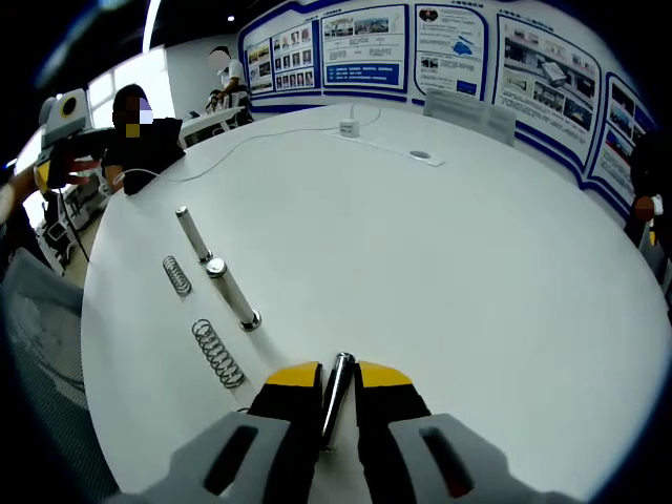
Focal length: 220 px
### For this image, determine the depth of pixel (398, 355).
Approximately 12.4 cm.

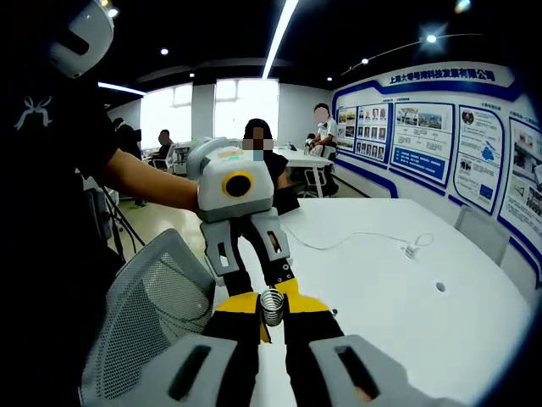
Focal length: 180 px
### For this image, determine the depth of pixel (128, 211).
Approximately 232.9 cm.

